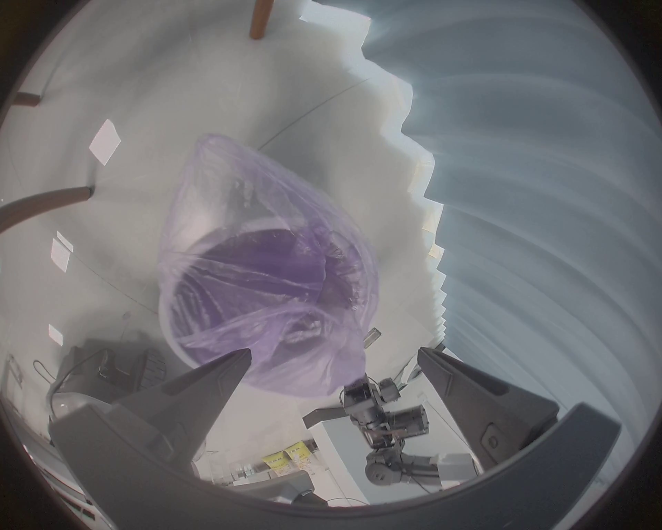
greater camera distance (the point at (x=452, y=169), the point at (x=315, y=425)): point at (x=315, y=425)
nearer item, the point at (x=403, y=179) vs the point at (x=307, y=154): point at (x=307, y=154)
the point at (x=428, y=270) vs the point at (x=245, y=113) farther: point at (x=428, y=270)
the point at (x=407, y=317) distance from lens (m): 0.910
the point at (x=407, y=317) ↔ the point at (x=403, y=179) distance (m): 0.725
